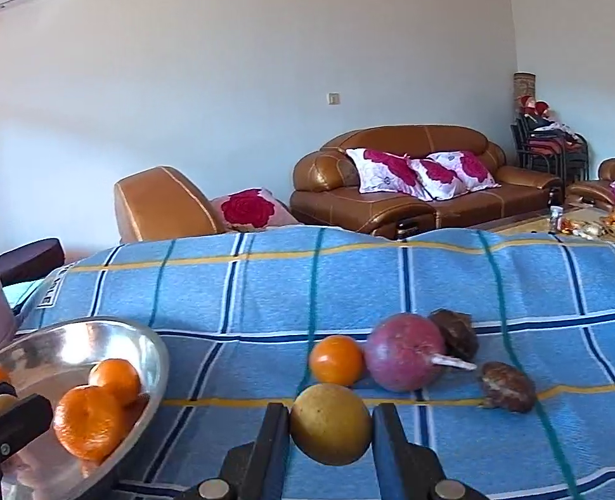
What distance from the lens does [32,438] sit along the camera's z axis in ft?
0.413

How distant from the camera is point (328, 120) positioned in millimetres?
2825

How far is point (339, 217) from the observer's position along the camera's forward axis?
7.370 feet

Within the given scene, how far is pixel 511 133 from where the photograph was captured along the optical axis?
3768 mm

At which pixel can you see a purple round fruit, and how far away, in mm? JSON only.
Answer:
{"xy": [406, 352], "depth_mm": 223}

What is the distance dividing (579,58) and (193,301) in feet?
14.860

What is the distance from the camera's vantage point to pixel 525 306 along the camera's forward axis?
28.3 cm

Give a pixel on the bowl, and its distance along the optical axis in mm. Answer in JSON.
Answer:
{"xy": [146, 348], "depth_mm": 272}

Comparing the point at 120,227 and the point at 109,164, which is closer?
the point at 120,227

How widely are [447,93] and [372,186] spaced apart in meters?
1.699

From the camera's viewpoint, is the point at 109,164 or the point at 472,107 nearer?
the point at 109,164

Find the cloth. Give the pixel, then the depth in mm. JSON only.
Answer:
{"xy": [608, 481], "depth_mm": 132}

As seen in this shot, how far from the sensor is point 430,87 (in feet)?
10.496

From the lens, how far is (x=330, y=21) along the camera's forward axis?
104.29 inches

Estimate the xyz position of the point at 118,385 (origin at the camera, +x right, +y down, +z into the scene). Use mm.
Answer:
(-134, 89, 237)

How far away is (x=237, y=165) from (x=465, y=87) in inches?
93.99

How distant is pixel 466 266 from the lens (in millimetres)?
312

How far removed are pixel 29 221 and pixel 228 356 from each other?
94.37 inches

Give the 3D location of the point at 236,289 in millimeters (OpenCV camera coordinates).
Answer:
(-64, 34, 347)

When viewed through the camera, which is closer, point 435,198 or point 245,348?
point 245,348
